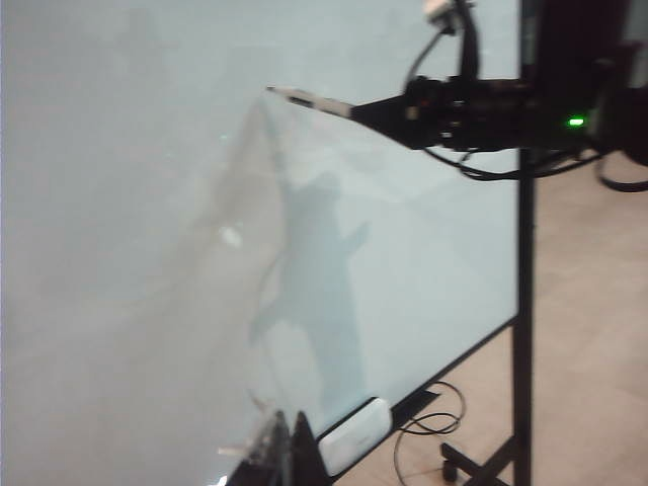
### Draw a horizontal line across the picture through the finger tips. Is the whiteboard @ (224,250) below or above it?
above

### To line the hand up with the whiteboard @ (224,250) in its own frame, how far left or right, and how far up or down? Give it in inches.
4.6 inches left; 7.0 inches down

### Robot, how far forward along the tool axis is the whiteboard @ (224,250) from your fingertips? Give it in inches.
about 15.1 inches

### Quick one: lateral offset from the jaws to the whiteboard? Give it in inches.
4.6 inches left

